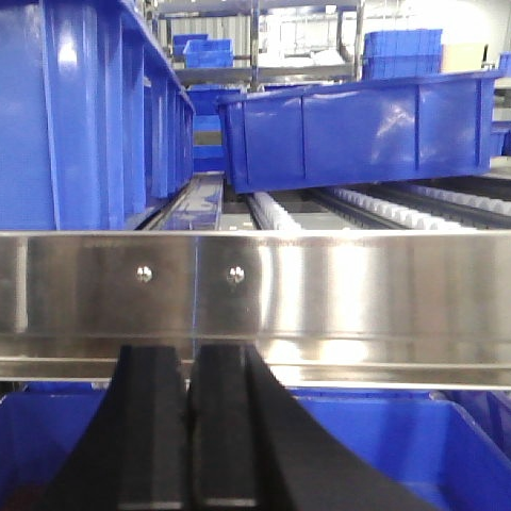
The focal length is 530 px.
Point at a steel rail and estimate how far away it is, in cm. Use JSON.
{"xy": [184, 293], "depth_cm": 32.3}
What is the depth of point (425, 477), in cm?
90.5
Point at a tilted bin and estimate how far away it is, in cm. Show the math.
Position in the image: (355, 129)
Endpoints: (225, 143), (492, 121)
Span in the image = √((492 - 225)² + (143 - 121)²) = 268 px
Physical span ≈ 44.4 cm
Distance = focal length × physical span / span in the image = 530 × 44.4 / 268 = 87.8 cm
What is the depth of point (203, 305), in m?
0.32
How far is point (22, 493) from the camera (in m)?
0.90
